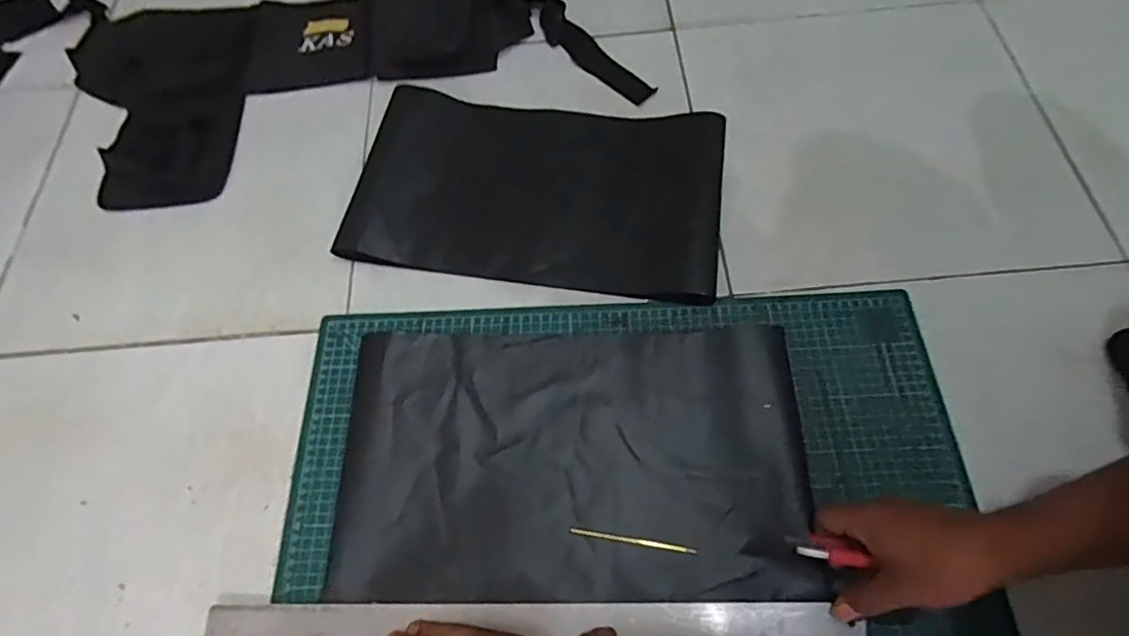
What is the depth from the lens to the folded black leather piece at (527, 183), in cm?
64.5
